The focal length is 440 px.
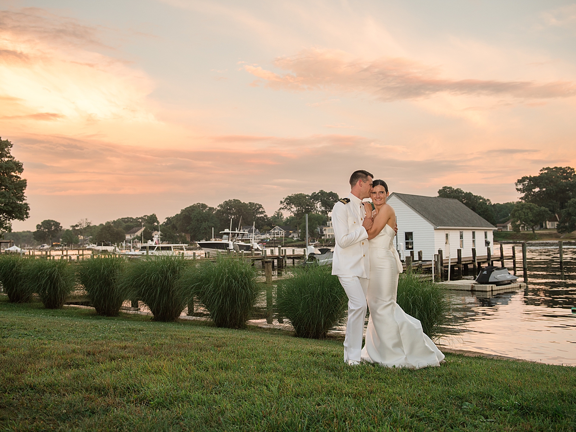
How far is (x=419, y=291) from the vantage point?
8.93 m

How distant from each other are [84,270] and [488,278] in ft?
72.0

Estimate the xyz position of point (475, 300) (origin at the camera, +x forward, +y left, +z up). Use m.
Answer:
(21.86, -9.40, -4.23)

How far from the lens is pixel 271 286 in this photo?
1112 cm

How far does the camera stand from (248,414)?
3.59 m

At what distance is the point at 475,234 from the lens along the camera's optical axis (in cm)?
3890

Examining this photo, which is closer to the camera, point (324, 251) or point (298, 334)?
point (298, 334)

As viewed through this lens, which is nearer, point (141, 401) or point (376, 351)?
point (141, 401)

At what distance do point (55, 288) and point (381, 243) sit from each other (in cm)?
1179

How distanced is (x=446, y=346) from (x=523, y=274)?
82.8 feet

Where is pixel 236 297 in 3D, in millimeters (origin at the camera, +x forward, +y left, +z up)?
(10452, 1235, -1946)

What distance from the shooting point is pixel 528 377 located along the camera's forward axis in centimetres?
480

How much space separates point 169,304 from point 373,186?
7.66 m

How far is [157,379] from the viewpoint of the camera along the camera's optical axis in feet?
14.8

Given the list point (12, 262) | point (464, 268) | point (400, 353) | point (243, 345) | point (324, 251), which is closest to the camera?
point (400, 353)

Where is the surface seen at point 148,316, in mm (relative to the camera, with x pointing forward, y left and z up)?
(12648, 4016, -2897)

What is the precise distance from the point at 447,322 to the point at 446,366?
4.10 meters

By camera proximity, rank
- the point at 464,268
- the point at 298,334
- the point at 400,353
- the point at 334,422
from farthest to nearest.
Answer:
the point at 464,268 → the point at 298,334 → the point at 400,353 → the point at 334,422

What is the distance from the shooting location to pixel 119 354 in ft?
18.7

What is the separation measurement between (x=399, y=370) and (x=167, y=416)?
265 cm

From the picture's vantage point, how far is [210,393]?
415 centimetres

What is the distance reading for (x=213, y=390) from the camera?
13.8ft

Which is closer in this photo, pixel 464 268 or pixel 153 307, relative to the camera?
pixel 153 307
